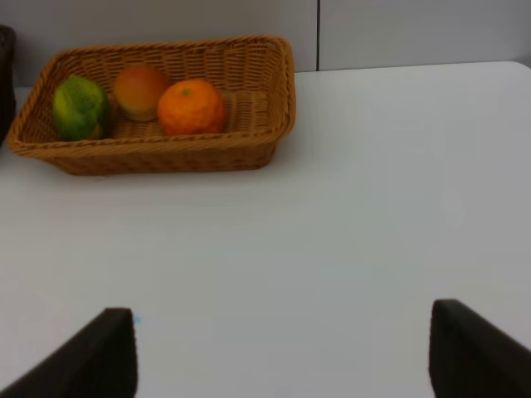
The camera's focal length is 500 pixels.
[request] What is the real-world size of the tan basket at column 251, row 68 at its longest?
[reply] roughly 0.297 metres
[request] The tan basket at column 251, row 68 is how far from the camera?
[reply] roughly 0.625 metres
[request] How far away from the viewer does the red-yellow fruit at column 141, row 84 sit?
[reply] roughly 0.590 metres
[request] Can you estimate how far the round orange fruit at column 192, row 108 is from the tan basket at column 251, row 68?
[reply] roughly 0.128 metres
